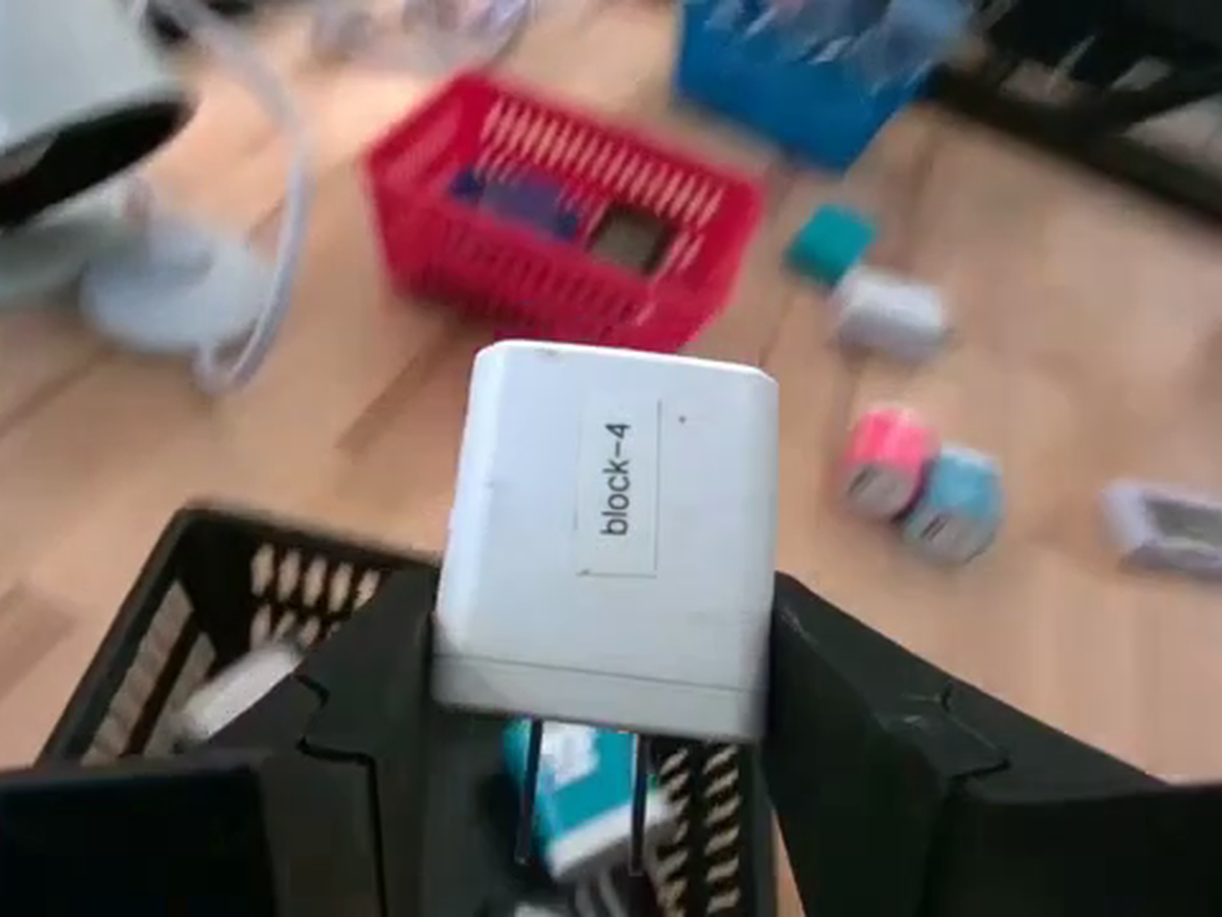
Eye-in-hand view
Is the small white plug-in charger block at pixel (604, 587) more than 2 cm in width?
Yes

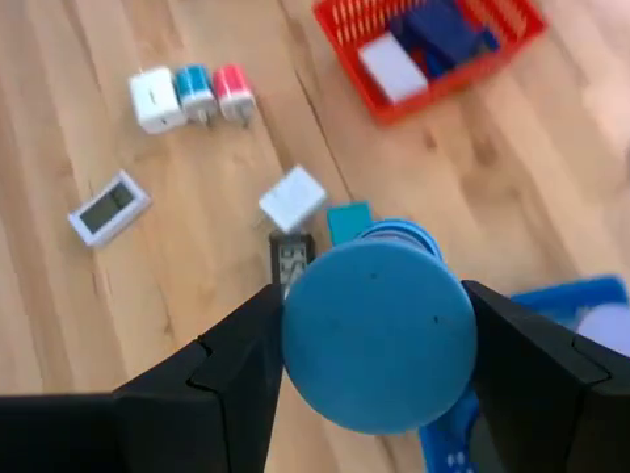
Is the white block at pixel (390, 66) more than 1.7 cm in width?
Yes

